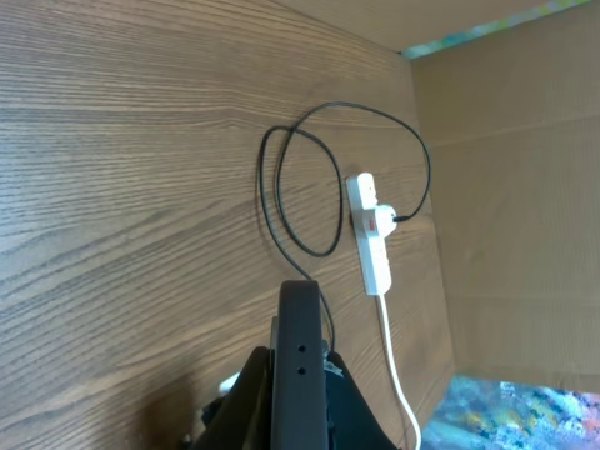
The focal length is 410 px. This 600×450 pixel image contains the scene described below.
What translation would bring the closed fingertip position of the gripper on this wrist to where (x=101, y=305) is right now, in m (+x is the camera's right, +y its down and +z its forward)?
(-0.163, 0.033, 0.239)

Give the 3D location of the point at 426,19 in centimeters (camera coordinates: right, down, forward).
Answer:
(23.5, -38.0, 74.4)

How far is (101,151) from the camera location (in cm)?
34.5

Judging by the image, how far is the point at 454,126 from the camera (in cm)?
94.2

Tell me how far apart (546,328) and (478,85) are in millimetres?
565

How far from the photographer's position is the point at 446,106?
94.3 cm

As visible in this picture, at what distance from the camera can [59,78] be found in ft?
1.06

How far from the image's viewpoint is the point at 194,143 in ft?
1.40

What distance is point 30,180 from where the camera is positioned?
299 mm

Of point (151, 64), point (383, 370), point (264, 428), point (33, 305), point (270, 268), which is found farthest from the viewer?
point (383, 370)

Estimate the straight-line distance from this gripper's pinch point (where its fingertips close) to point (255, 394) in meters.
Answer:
0.03

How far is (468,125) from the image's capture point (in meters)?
0.92

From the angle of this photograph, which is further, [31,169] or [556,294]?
[556,294]

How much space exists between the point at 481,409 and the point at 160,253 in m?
0.98

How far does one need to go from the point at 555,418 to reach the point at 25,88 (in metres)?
1.16

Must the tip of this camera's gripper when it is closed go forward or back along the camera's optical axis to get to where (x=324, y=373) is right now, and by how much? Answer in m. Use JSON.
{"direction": "back", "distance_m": 0.018}

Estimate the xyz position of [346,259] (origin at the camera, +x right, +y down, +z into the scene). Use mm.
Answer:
(76, 55, 656)

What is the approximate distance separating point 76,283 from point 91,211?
0.06 m

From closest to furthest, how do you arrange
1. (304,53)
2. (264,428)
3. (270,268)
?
(264,428), (270,268), (304,53)

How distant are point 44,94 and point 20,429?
24.5cm

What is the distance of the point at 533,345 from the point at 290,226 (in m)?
0.72

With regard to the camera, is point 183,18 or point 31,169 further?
point 183,18

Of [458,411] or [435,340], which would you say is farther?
[458,411]

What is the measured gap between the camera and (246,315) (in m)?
0.47

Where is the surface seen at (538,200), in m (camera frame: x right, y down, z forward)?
(0.515, -0.053, 0.868)

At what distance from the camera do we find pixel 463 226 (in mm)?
968

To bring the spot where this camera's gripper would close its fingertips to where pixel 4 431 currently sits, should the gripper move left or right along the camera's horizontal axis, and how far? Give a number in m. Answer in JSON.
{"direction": "left", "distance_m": 0.201}
